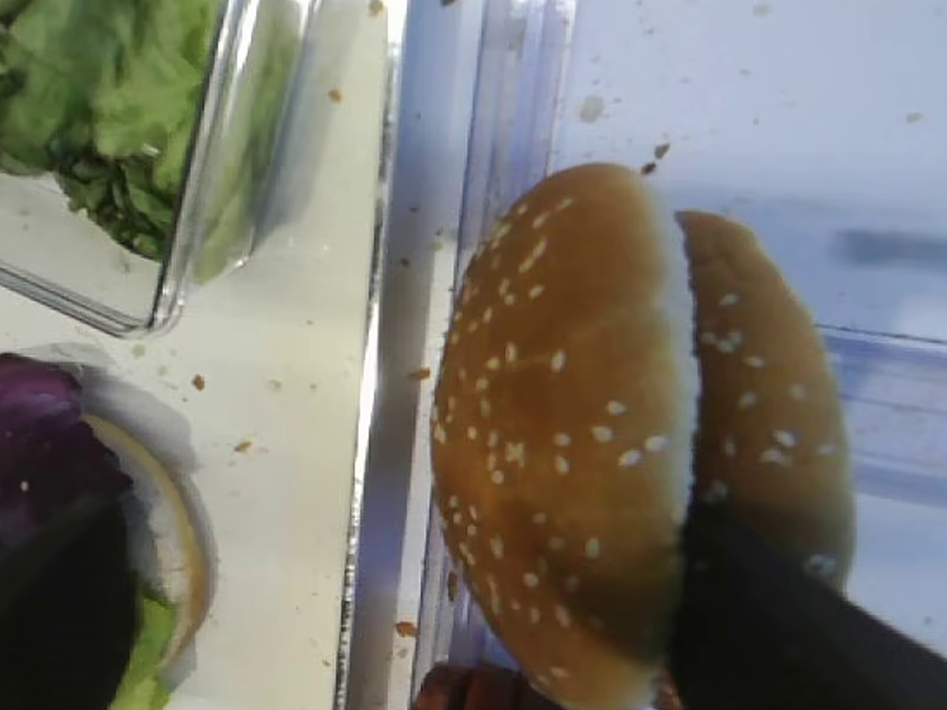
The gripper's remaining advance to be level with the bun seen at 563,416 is 0.4 in.
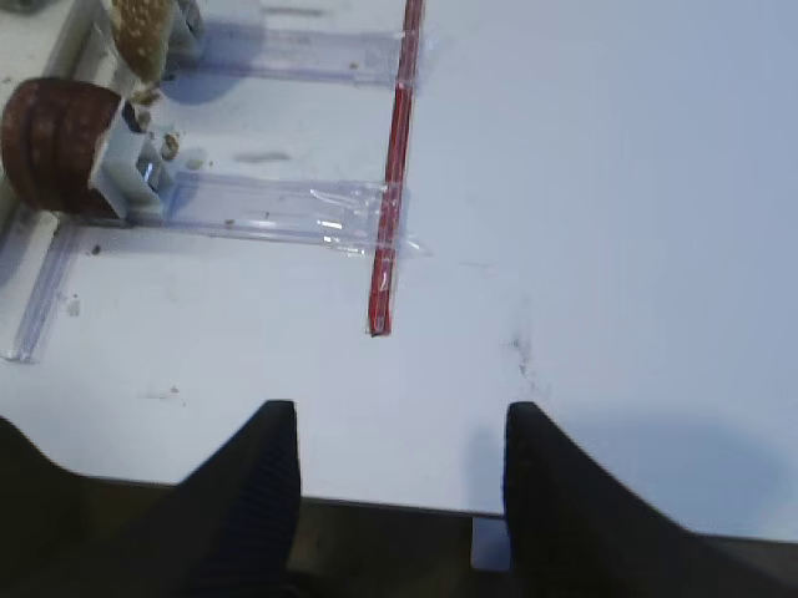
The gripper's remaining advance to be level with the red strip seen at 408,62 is 11.7 in.
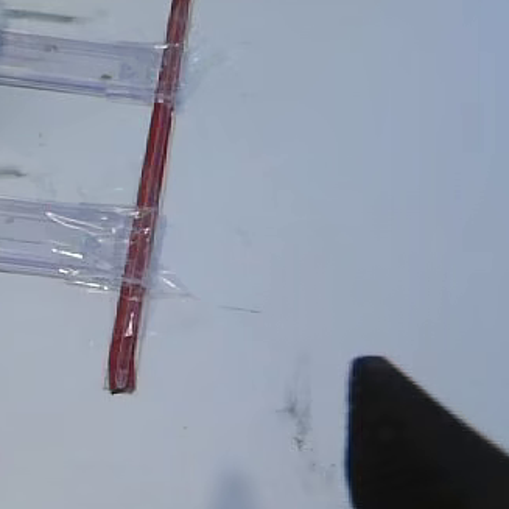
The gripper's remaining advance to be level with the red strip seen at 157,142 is 10.2 in.
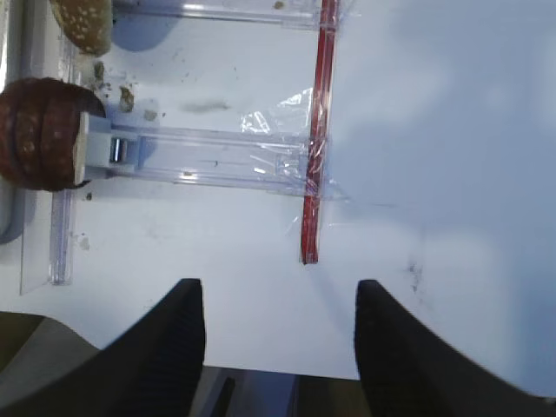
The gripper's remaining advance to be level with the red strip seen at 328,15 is 7.7 in.
